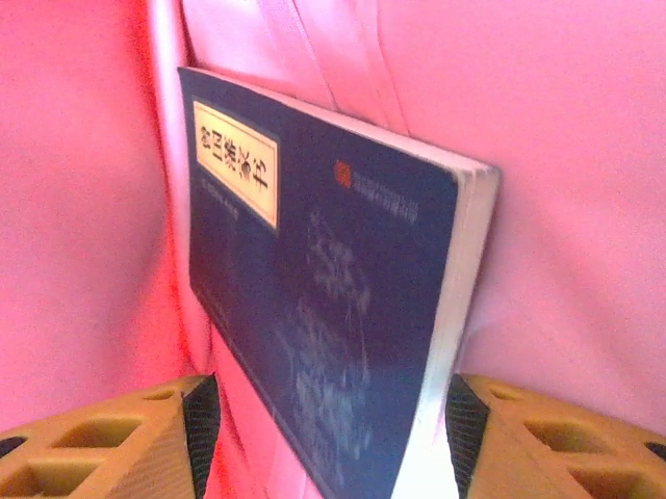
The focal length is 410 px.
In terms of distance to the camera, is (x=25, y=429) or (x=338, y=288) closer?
(x=25, y=429)

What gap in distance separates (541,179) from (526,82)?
0.054ft

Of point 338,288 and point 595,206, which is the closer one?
point 595,206

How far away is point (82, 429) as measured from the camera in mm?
69

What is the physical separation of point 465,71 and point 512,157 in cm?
1.9

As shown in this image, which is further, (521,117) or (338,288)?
(338,288)

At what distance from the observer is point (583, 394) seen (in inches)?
2.87

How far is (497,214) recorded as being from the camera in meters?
0.077

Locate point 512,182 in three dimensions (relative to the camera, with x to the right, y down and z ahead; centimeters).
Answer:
(3.2, -1.2, 7.3)

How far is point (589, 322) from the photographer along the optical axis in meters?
0.069

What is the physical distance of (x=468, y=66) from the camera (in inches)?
2.96

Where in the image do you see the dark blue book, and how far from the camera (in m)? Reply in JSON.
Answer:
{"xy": [323, 270], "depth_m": 0.105}

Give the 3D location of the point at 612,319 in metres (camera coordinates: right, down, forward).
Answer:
(0.045, 0.012, 0.066)

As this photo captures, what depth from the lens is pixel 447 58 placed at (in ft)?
0.256

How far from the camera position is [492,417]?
71mm

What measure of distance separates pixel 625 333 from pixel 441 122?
5.0cm

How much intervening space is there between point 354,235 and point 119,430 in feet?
0.195

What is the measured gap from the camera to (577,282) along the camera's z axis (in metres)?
0.069
